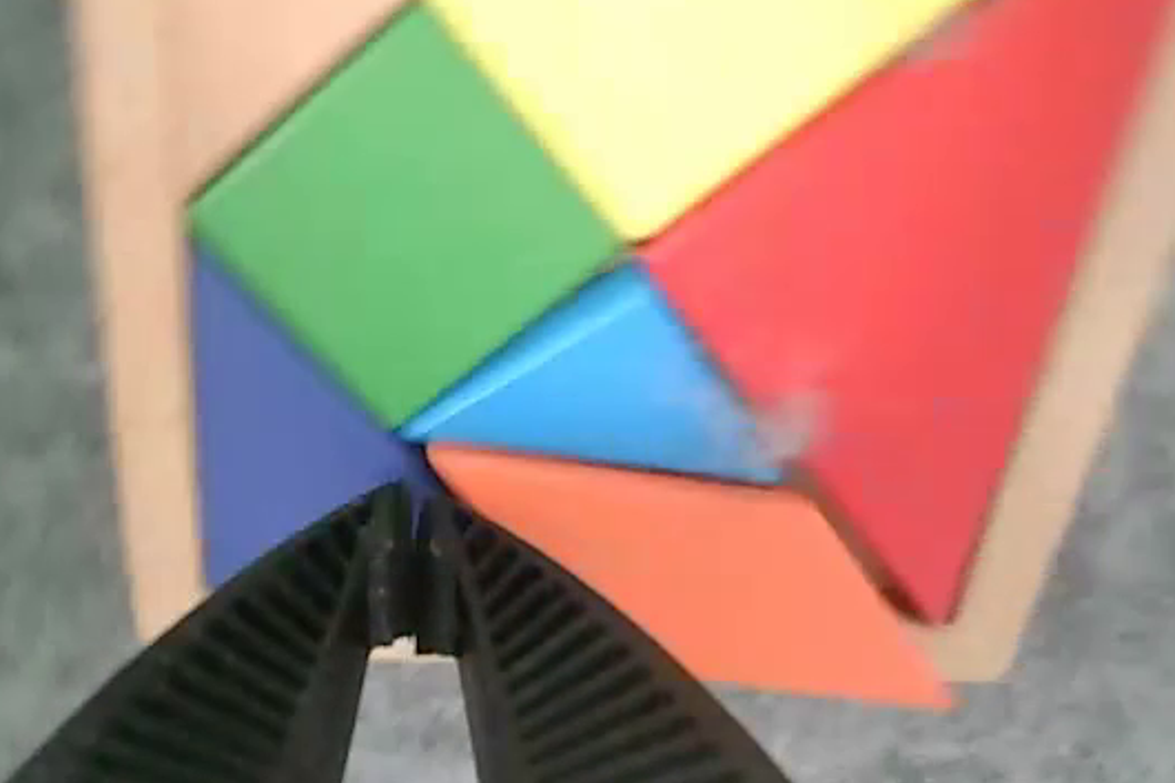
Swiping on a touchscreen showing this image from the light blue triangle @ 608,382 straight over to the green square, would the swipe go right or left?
left
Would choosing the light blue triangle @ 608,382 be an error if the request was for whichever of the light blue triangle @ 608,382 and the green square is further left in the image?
yes
